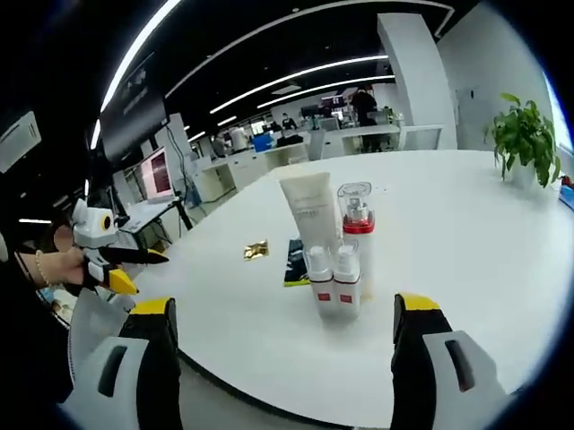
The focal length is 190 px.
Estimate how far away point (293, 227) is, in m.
0.51
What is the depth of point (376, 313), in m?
0.22
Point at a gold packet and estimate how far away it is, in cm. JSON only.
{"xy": [257, 250], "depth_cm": 45.9}
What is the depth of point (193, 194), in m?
3.90
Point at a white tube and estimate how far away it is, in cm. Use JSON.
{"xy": [308, 193], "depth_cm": 22.1}
